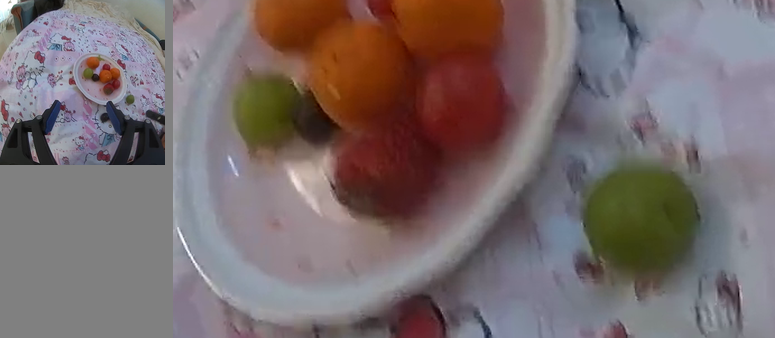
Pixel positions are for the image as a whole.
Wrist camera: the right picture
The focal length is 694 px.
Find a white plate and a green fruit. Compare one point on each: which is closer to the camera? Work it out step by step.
White plate: pixel (242, 276), depth ≈ 26.1 cm
Green fruit: pixel (640, 217), depth ≈ 18.5 cm
Depths: 18.5 < 26.1
Closer to the camera: green fruit
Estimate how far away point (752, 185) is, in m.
0.182
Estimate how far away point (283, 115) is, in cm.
28.7
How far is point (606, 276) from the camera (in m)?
0.207
